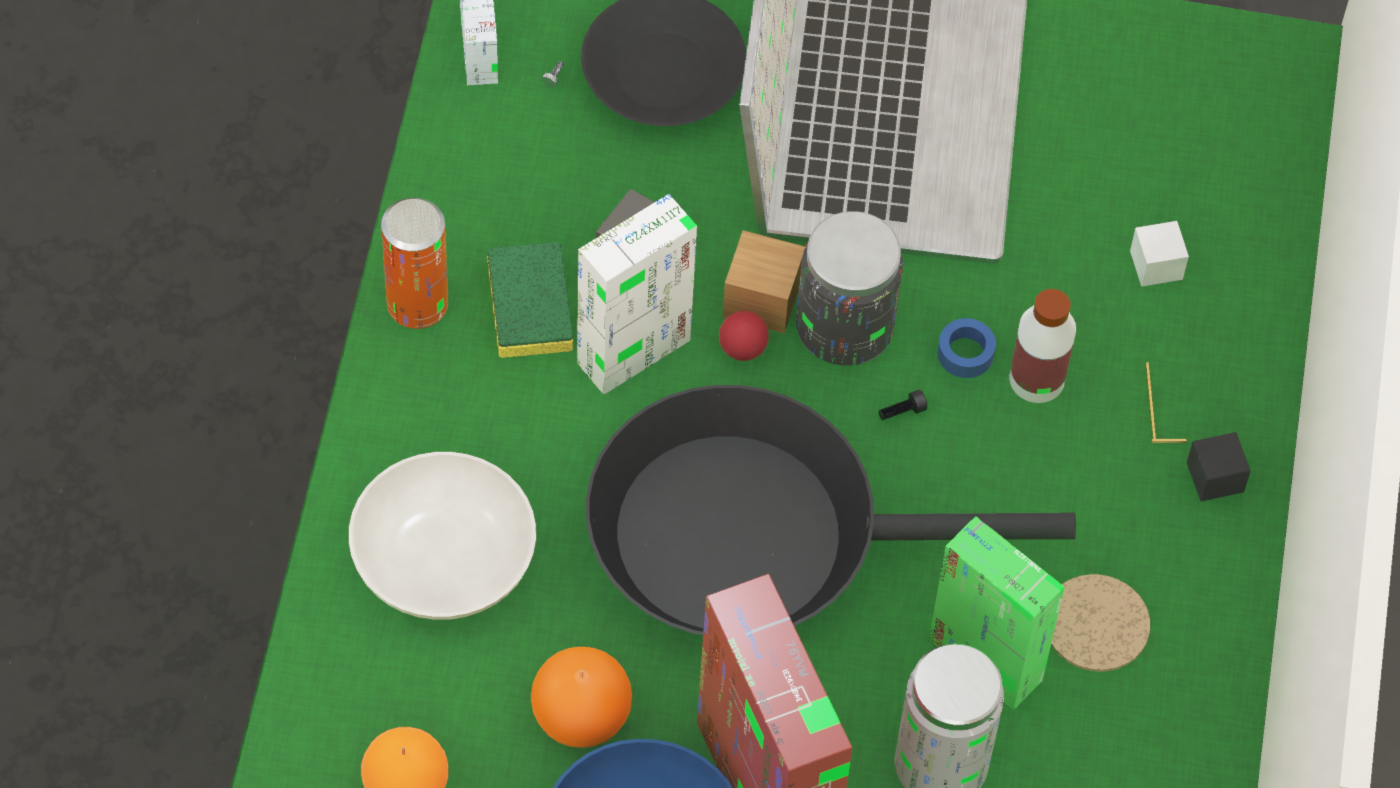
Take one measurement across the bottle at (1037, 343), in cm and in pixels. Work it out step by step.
True size ~ 4.8 cm
Edges: (1016, 339), (1071, 351)
Size in pixels = sqrt((1071 - 1016)**2 + (351 - 339)**2) = 56 px
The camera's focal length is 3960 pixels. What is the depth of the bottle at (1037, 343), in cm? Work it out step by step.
Distance from the camera = focal length * true size / size in pixels = 3960 * 4.8 / 56 = 339.4 cm
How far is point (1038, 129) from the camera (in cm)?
354.7
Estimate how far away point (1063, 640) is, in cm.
328.5
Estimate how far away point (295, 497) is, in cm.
423.0
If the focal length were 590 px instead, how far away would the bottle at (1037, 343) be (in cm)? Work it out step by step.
Distance from the camera = focal length * true size / size in pixels = 590 * 4.8 / 56 = 50.6 cm
